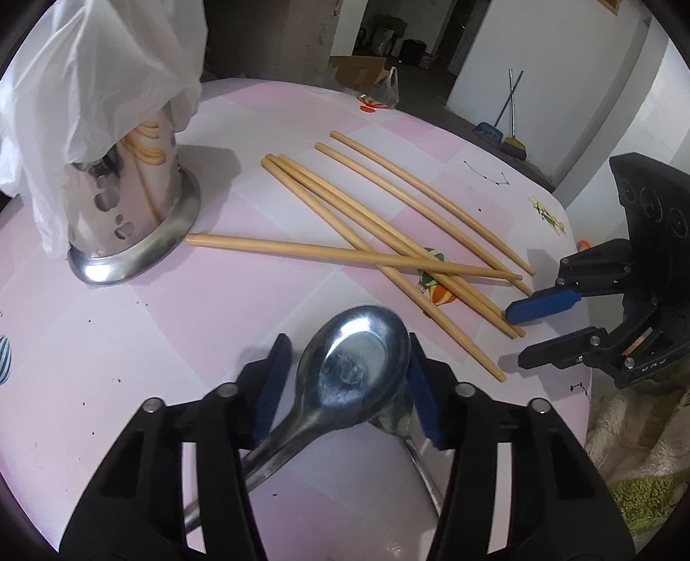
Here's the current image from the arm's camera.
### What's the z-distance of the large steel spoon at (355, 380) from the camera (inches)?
4.0 in

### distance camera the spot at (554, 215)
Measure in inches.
10.8 in

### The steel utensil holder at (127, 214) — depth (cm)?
10.5 cm

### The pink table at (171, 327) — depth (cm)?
11.8 cm

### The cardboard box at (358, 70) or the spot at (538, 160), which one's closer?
the cardboard box at (358, 70)

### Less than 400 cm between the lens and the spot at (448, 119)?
yes

